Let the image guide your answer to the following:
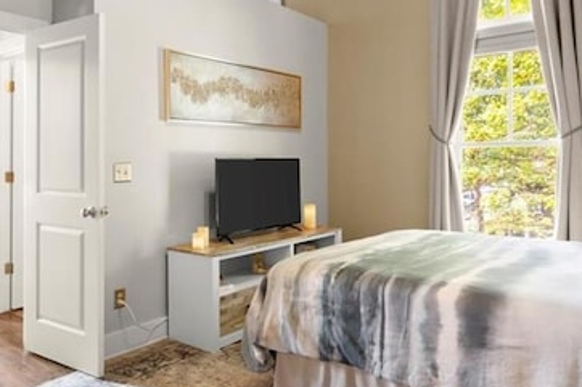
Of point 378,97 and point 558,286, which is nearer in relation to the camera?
point 558,286

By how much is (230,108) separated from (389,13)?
1714 mm

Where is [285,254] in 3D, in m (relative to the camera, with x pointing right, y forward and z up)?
(-0.04, 3.95, -0.47)

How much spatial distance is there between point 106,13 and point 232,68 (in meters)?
1.09

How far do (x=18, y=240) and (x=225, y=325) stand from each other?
2.04m

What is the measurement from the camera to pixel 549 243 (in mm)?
2783

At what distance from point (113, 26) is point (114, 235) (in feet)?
4.39

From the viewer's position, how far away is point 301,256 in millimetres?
2507

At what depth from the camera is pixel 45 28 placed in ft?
10.2

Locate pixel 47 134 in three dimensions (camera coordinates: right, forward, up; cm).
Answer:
(-152, 316, 38)

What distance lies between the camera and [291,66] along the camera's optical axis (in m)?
4.54

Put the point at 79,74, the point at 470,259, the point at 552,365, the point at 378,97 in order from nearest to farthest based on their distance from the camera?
1. the point at 552,365
2. the point at 470,259
3. the point at 79,74
4. the point at 378,97

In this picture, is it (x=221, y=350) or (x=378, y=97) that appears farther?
(x=378, y=97)

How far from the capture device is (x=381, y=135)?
4.53 m

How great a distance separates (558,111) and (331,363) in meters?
2.50

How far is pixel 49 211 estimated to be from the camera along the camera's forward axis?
3.15 meters

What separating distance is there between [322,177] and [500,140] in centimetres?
170

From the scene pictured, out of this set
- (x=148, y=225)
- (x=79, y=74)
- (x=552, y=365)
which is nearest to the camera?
(x=552, y=365)

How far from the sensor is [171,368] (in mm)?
3022

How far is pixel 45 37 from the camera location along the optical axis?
3117 mm

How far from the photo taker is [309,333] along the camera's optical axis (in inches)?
89.0

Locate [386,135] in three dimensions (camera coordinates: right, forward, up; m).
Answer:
(0.87, 4.49, 0.53)

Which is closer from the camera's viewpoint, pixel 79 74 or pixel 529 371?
pixel 529 371
